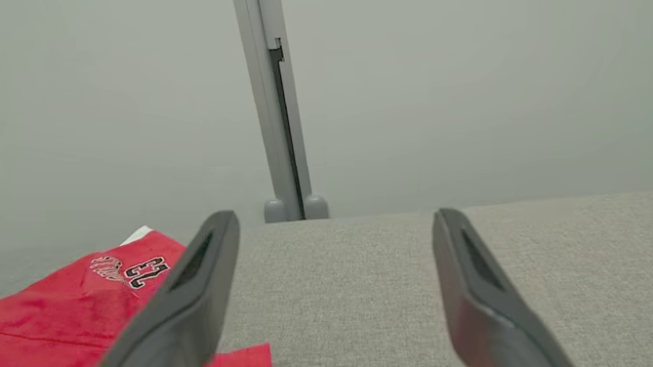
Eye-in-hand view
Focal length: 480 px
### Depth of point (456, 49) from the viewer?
68.4 cm.

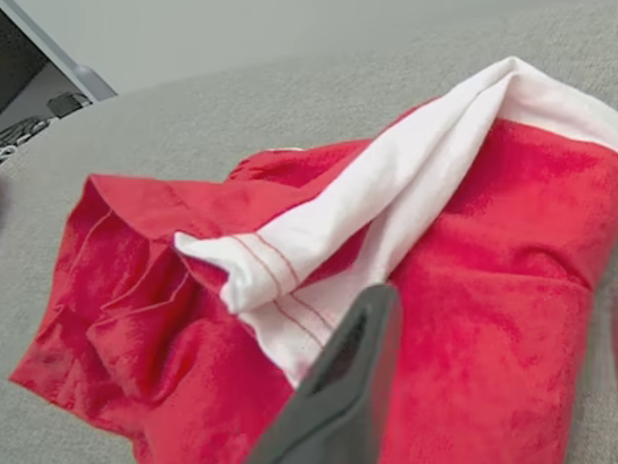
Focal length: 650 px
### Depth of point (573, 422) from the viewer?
16.2 cm.

